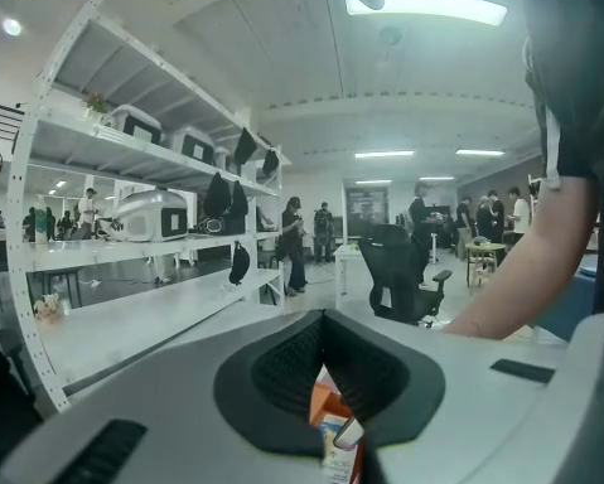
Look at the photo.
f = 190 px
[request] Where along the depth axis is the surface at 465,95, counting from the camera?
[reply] around 166.0 cm
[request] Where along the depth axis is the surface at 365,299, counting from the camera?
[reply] around 281.5 cm
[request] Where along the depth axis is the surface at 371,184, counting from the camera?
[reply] around 459.9 cm
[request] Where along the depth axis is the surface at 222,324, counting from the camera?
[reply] around 169.1 cm
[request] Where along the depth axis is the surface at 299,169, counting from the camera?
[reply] around 488.2 cm
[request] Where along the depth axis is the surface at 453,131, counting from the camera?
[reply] around 272.6 cm
